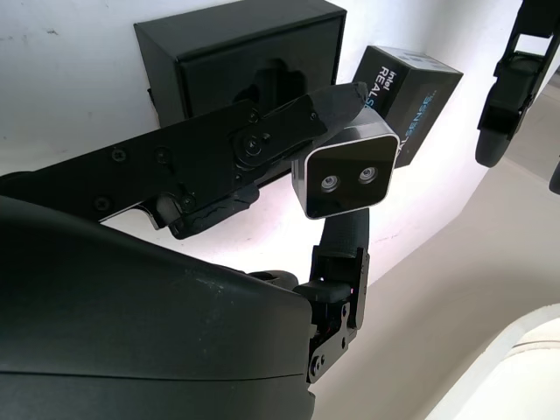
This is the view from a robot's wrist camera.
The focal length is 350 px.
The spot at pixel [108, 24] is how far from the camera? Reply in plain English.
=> Approximately 5.3 inches.
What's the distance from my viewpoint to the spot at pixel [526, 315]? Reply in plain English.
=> The camera is 34.9 inches from the spot at pixel [526, 315].
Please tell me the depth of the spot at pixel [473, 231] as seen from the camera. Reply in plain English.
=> Its depth is about 48.2 inches.
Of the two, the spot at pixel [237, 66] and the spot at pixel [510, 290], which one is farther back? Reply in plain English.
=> I think the spot at pixel [510, 290].
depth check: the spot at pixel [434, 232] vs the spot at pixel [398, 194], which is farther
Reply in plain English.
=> The spot at pixel [434, 232] is further.
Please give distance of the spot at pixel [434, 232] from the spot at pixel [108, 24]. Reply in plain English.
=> I get 35.7 inches.
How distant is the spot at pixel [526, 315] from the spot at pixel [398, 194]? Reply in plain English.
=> Looks like 26.1 inches.
